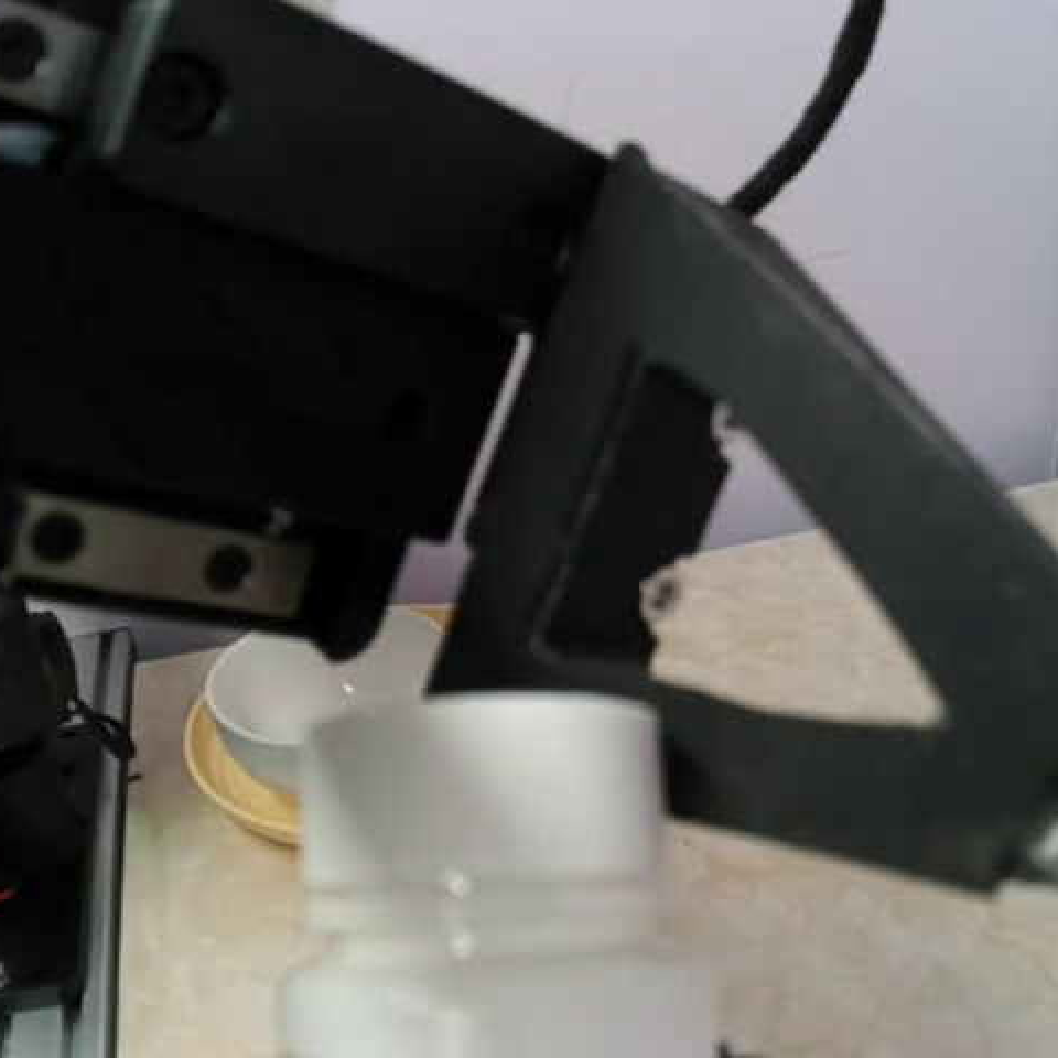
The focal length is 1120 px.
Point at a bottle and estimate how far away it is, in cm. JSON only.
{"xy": [481, 827], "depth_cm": 7.3}
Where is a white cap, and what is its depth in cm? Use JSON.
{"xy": [521, 787], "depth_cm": 7.4}
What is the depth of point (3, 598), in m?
0.10
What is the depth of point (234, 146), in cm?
9.3
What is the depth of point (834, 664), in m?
0.61
